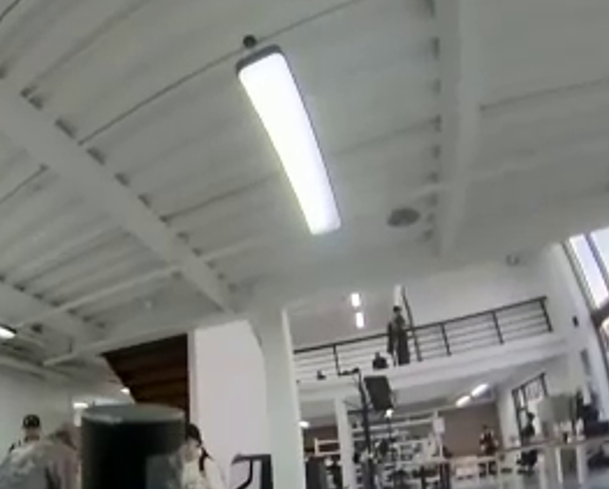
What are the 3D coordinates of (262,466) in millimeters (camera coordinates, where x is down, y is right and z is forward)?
(1983, -228, 2840)

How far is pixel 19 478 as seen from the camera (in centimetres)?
90.8

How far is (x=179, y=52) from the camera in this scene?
146.0 centimetres

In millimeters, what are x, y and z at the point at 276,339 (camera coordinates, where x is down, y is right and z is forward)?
(811, -209, 3049)

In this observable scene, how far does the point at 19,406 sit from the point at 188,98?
4.24m

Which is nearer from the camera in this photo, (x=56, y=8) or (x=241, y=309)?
(x=56, y=8)

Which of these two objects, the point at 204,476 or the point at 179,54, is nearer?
the point at 179,54

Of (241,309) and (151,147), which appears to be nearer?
(151,147)

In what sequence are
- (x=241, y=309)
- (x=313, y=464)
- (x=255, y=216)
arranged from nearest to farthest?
(x=255, y=216) → (x=241, y=309) → (x=313, y=464)

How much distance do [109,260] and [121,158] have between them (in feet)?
3.64

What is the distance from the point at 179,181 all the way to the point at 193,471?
1.95 metres

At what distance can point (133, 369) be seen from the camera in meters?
3.90

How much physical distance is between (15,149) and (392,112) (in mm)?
2075

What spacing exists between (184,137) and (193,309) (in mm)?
1967

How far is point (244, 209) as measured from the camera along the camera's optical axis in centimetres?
248.5

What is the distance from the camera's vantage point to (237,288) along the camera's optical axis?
335.6 centimetres

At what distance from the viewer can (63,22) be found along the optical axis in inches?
44.87

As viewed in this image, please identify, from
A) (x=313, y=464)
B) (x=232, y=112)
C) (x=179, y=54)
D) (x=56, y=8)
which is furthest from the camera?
(x=313, y=464)

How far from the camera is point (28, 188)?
171.4 centimetres

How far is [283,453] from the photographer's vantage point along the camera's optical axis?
253.8 cm

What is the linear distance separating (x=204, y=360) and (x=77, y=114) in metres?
2.73

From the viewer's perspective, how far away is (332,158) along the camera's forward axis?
228.3 cm

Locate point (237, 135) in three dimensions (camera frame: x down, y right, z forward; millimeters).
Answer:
(-599, -331, 1943)
